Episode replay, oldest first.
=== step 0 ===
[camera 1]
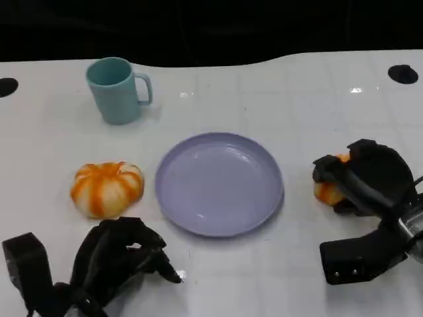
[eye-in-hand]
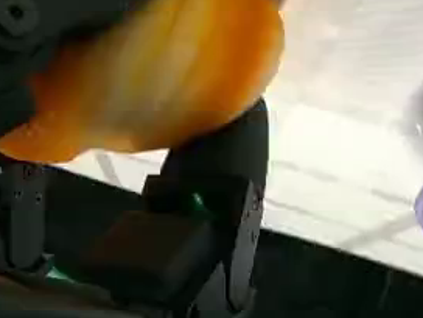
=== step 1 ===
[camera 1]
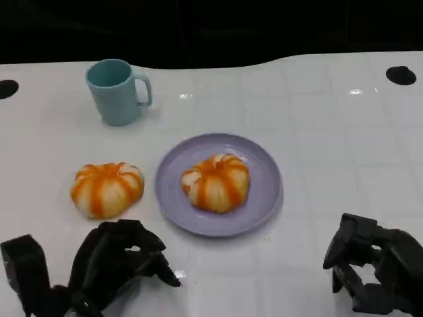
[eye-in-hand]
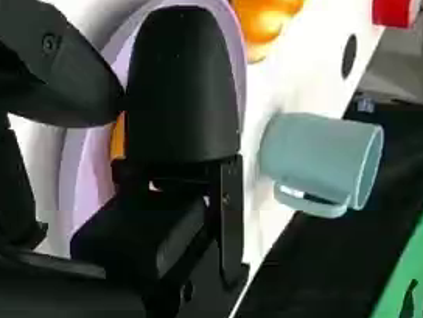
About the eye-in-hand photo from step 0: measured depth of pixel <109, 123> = 0.115 metres
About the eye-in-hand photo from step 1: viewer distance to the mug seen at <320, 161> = 0.547 metres
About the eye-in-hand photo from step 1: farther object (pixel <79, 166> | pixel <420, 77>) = pixel <420, 77>
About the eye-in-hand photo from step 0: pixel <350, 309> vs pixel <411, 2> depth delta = 0.638 metres
